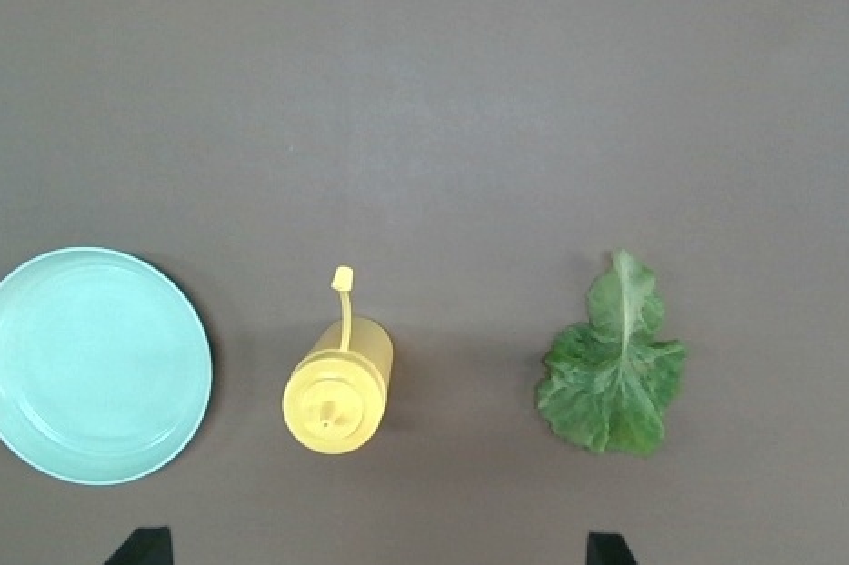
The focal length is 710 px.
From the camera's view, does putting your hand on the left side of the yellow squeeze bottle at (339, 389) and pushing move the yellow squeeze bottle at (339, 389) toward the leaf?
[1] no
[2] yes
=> 2
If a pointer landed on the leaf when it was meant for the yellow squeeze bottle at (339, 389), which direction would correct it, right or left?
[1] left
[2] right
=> 1
